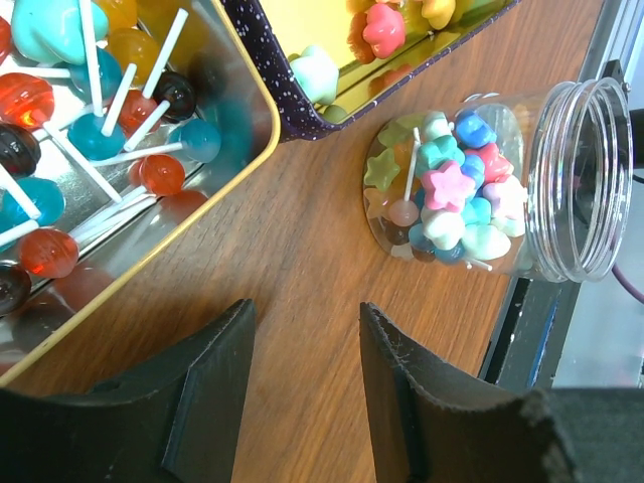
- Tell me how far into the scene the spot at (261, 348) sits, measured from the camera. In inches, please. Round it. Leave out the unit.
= 7
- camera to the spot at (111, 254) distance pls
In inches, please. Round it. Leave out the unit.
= 5
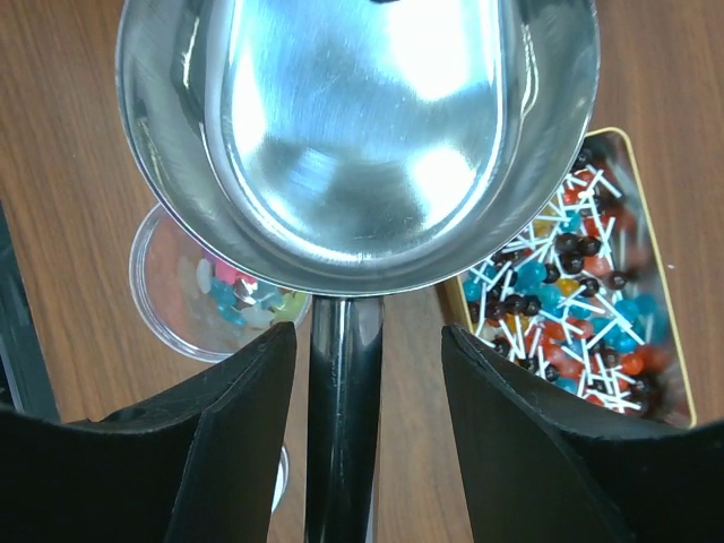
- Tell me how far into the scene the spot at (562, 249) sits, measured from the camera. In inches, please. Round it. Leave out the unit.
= 11
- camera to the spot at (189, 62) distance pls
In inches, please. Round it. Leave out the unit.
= 5
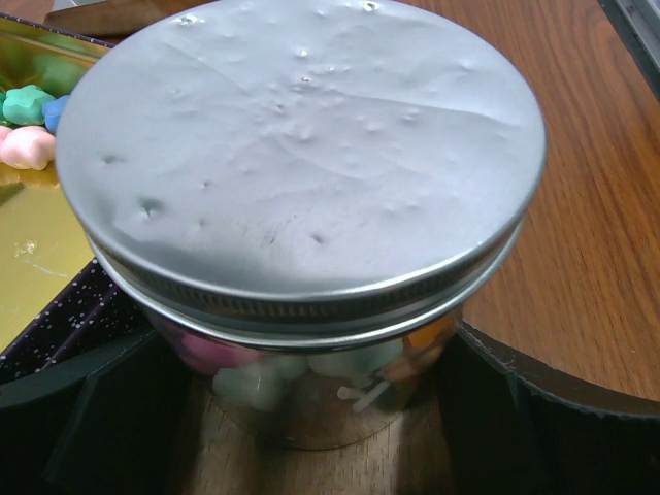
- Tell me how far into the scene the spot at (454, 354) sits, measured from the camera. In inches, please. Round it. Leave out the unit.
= 5
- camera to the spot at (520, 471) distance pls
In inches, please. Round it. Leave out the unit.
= 3
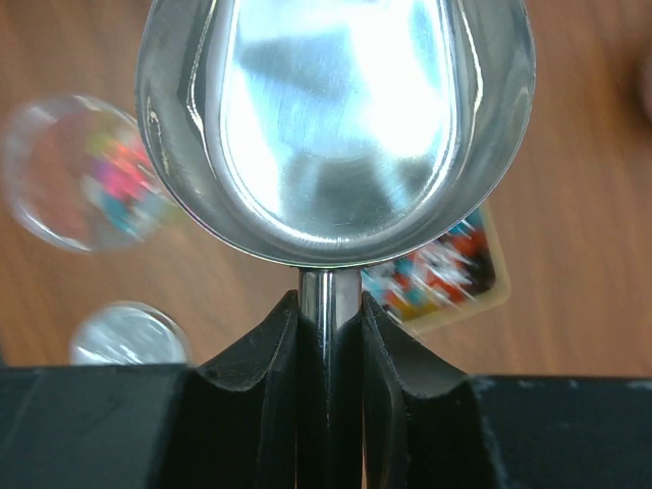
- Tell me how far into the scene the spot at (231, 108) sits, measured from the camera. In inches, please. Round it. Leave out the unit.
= 5
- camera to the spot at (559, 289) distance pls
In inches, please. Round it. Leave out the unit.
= 14
